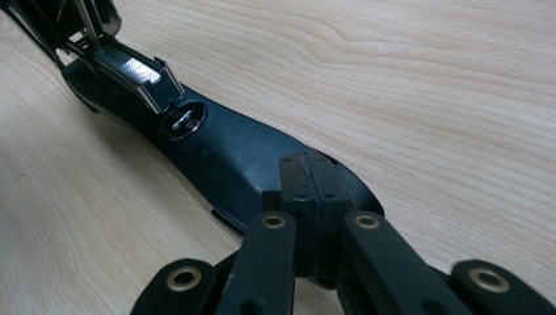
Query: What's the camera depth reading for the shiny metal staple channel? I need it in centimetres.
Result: 14.0 centimeters
